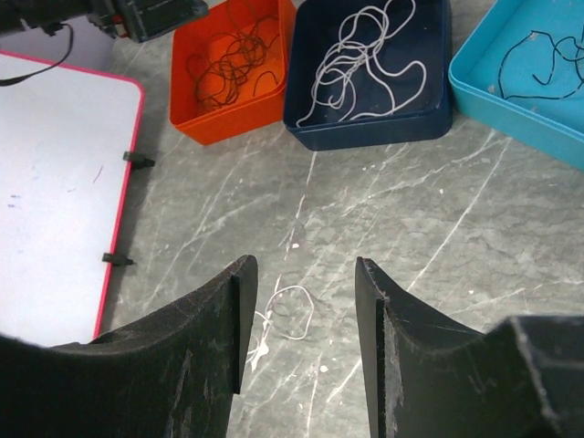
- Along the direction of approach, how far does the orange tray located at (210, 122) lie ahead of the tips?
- 35.2 cm
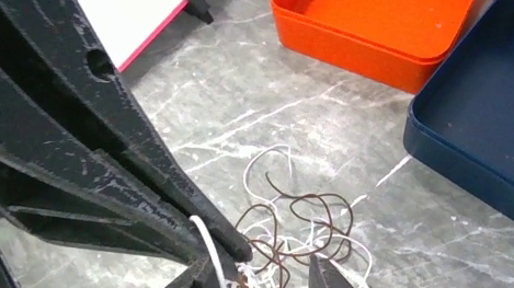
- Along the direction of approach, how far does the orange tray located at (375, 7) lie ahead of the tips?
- 41.2 cm
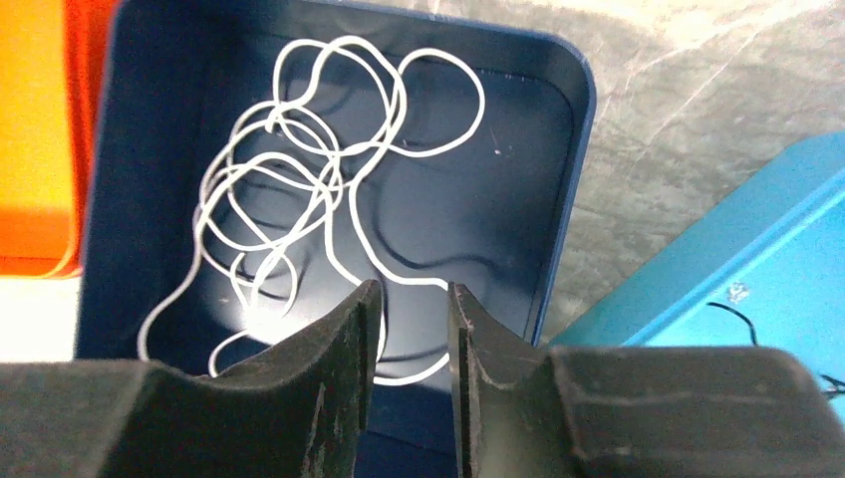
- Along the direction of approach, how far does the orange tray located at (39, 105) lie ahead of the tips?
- 12.7 cm
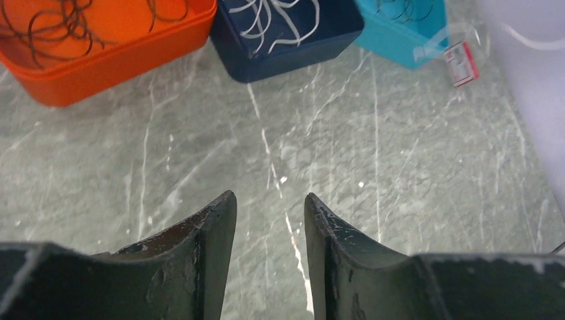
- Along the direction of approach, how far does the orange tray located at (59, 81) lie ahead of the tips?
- 10.6 cm
